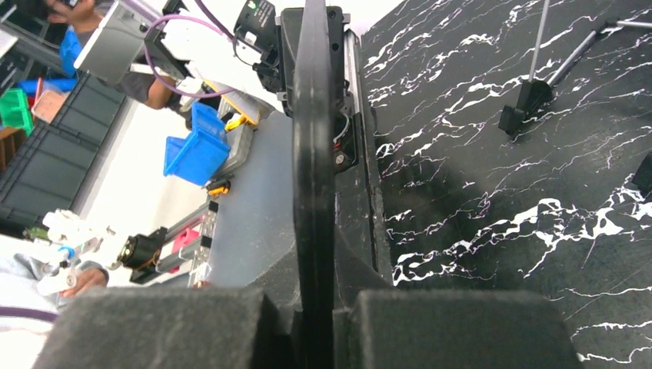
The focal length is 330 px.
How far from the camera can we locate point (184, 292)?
0.035 m

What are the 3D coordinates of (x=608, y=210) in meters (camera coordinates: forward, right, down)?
(0.319, 0.273, 0.022)

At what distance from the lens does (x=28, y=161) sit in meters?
1.905

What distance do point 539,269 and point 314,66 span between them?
0.365m

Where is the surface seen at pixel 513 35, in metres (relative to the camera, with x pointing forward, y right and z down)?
(0.484, 0.274, -0.223)

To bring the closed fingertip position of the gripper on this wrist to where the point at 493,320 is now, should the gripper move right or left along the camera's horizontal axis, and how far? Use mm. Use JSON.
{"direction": "right", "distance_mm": 25}

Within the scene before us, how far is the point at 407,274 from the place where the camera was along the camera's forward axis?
1.447ft

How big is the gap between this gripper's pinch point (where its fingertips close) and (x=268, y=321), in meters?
0.106

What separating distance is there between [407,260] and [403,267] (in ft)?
0.035

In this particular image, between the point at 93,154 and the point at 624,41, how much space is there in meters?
2.577

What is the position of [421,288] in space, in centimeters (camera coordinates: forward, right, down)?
(41.8, 12.0, 12.7)

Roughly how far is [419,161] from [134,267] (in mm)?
959

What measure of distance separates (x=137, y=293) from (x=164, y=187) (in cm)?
194.8

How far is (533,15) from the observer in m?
0.474

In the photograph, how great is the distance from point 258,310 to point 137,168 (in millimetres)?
2284

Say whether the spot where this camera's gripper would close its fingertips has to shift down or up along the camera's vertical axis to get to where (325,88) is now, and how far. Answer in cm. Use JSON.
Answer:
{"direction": "up", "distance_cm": 3.7}

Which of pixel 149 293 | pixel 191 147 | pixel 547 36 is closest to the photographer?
pixel 149 293

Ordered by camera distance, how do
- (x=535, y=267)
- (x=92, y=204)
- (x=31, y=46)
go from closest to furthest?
1. (x=535, y=267)
2. (x=92, y=204)
3. (x=31, y=46)

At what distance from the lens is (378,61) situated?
697mm

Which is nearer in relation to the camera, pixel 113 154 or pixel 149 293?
pixel 149 293

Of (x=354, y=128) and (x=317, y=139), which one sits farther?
(x=354, y=128)

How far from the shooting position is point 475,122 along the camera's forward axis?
18.36 inches

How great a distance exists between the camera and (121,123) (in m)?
2.325

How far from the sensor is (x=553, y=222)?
13.68 inches

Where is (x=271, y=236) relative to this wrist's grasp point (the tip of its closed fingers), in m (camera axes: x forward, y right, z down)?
(0.549, -0.108, 0.084)

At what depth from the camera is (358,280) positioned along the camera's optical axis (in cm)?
8.5

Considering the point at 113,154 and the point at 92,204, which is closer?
the point at 92,204
